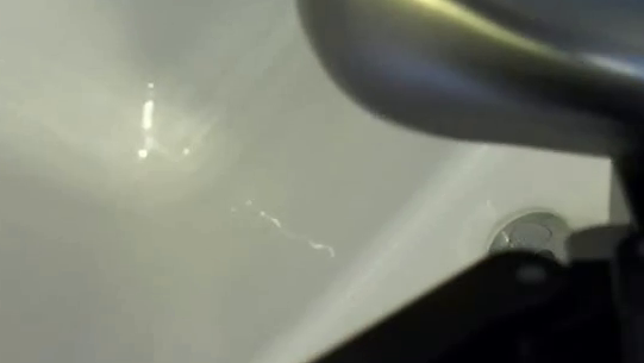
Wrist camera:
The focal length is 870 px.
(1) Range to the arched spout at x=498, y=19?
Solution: 13.7 centimetres.
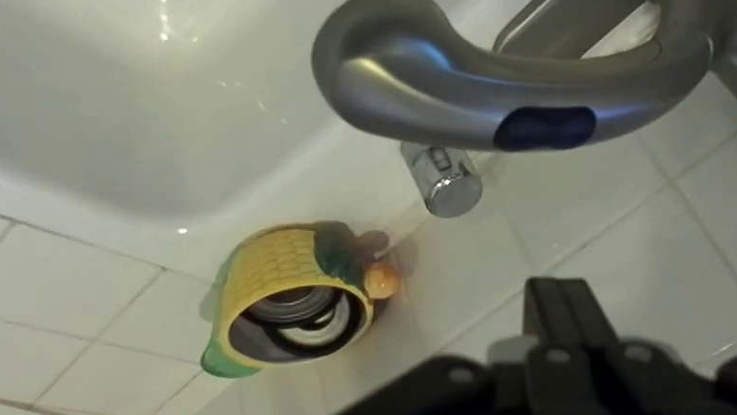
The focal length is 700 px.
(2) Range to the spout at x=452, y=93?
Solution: 23.5 centimetres.
